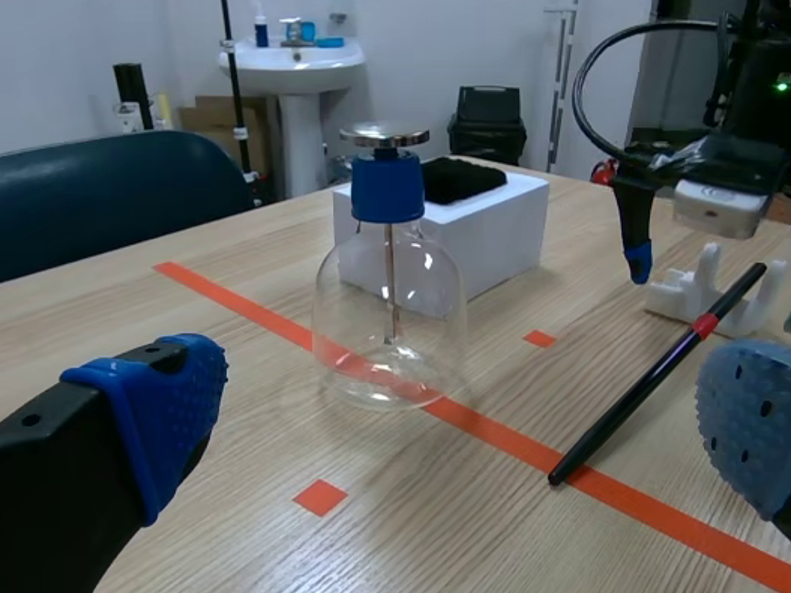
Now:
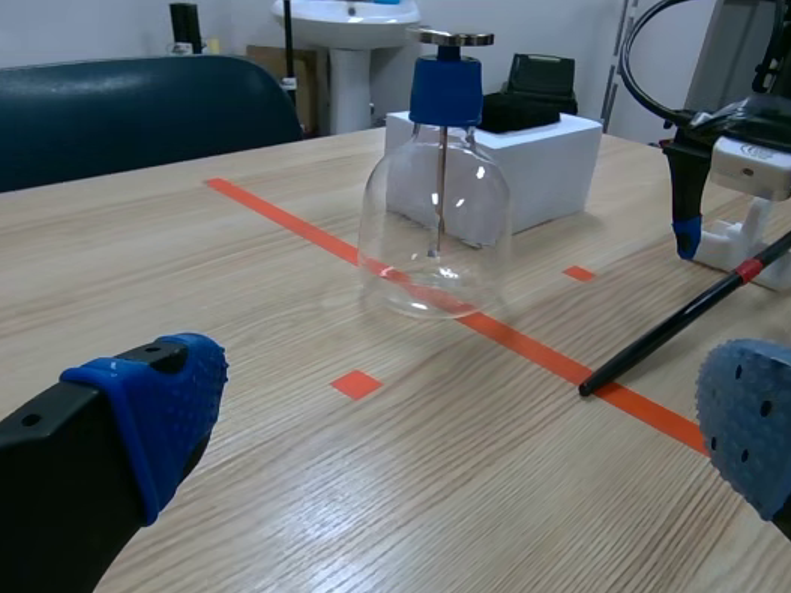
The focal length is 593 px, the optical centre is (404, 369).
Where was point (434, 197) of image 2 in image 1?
[384, 290]
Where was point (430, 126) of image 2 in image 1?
[374, 224]
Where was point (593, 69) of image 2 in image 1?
[538, 94]
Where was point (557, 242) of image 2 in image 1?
[515, 304]
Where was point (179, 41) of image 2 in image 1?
[125, 101]
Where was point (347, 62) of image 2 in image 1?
[297, 106]
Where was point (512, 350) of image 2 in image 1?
[478, 438]
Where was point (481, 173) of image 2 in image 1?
[428, 262]
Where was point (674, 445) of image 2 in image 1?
[649, 533]
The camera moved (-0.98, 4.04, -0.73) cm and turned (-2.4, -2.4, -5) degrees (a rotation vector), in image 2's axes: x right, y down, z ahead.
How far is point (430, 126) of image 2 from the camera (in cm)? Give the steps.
Match in image 1: (374, 224)
Lens distortion: small
With the camera's turn undone = (374, 224) rotated by (2.4, 2.4, 5) degrees = (413, 197)
Parallax in y = 197 - 126 = 71 px
Pixels from centre = 197 - 369 = -172 px
Depth = (focal length · move down - pixels from centre · move ahead) / parallax = (593 · 4.04 - (-172) · (-0.73)) / 71 = (2395.72 - 125.56) / 71 = 2270.16 / 71 = 32.0 cm
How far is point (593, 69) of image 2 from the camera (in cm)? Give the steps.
Match in image 1: (538, 94)
Lens distortion: small
With the camera's turn undone = (538, 94) rotated by (2.4, 2.4, 5) degrees = (593, 74)
Parallax in y = 74 - 69 = 5 px, too small to triangulate
Depth by eye ≈ 250.6 cm
